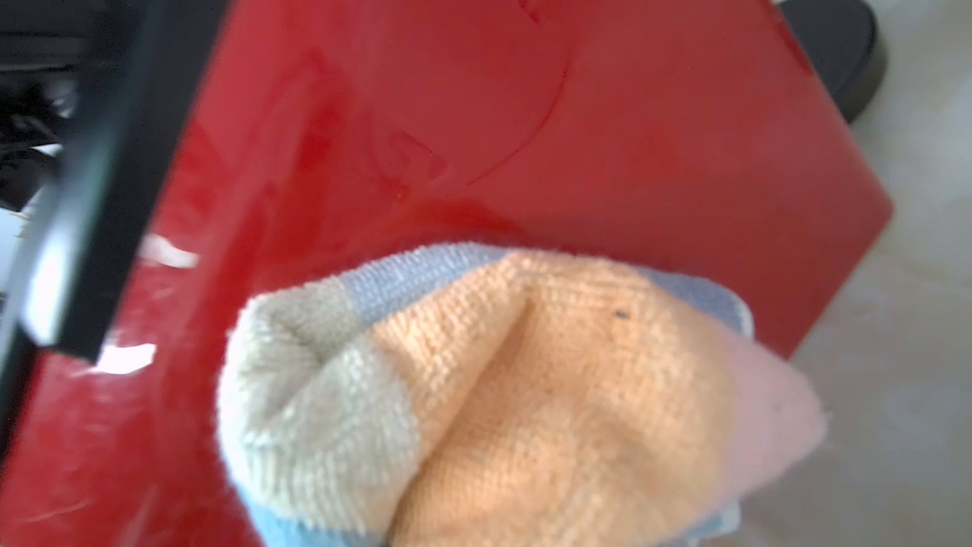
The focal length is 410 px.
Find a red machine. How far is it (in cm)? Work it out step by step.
Pixel: (548, 104)
Opposite edges: (15, 420), (782, 21)
Size in the image = sqrt((782 - 15)^2 + (420 - 21)^2) = 865 px
Actual size ≈ 18.1 cm
Depth = focal length * actual size / size in the image = 410 * 18.1 / 865 = 8.6 cm
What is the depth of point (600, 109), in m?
0.083
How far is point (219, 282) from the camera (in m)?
0.079
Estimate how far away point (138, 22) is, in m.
0.067
